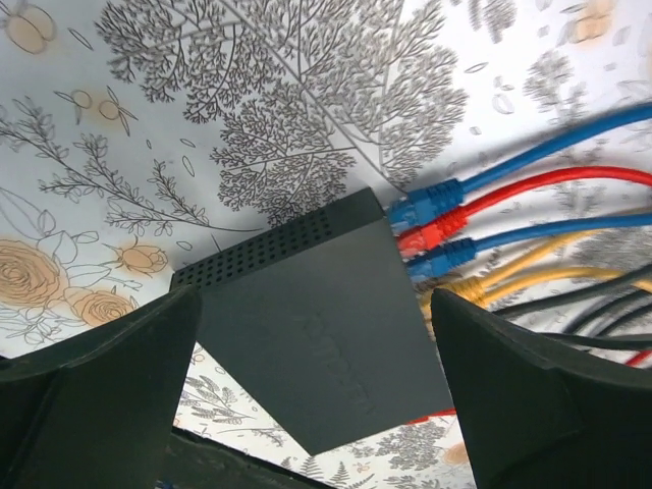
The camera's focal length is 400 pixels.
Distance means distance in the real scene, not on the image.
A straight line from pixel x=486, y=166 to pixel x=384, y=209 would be 4.9 centimeters long.
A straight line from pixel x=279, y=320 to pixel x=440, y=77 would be 12.1 centimeters long.
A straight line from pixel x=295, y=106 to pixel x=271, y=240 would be 5.7 centimeters long.
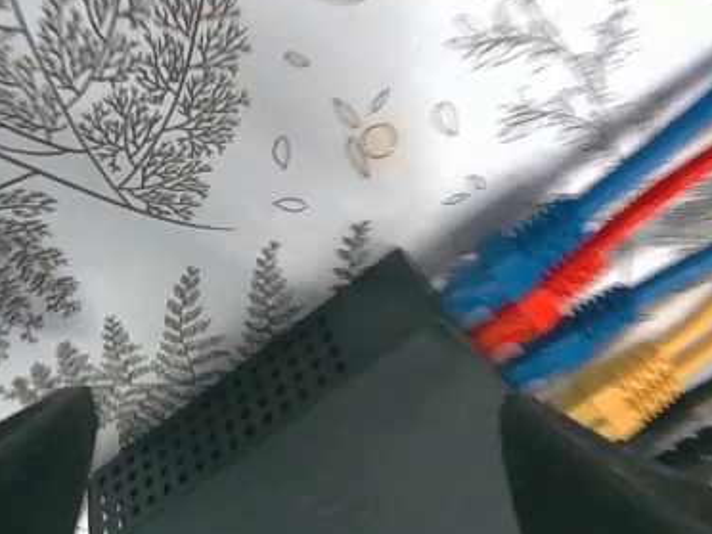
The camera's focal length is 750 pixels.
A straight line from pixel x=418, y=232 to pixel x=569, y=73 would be 4.4 centimeters long.
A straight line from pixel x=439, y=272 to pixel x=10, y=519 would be 10.7 centimeters long.
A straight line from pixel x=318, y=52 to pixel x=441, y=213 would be 4.7 centimeters long.
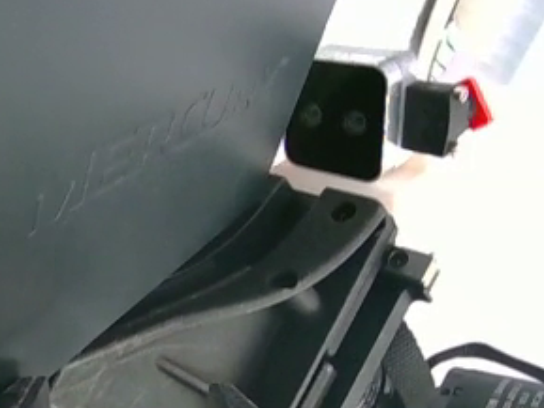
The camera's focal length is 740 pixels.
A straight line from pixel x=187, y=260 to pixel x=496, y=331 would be 58.4 centimeters long.
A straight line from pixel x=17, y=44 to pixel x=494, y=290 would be 69.3 centimeters long.
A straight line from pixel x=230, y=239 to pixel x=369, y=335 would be 5.4 centimeters long.
